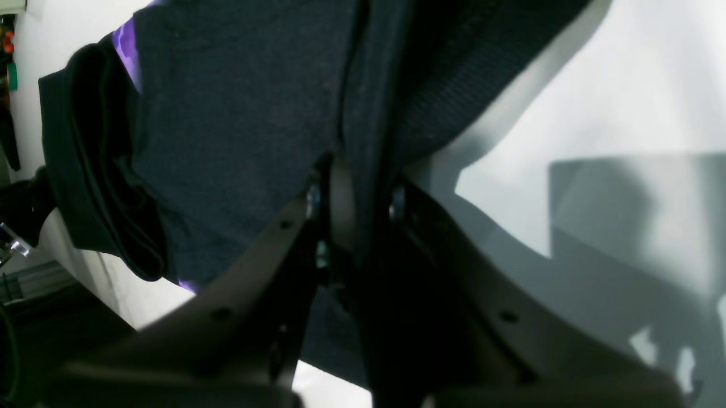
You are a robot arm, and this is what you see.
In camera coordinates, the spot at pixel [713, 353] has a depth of 0.081 metres.
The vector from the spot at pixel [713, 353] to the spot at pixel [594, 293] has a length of 0.030 metres.
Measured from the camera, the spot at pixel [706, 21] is 0.067 metres away.
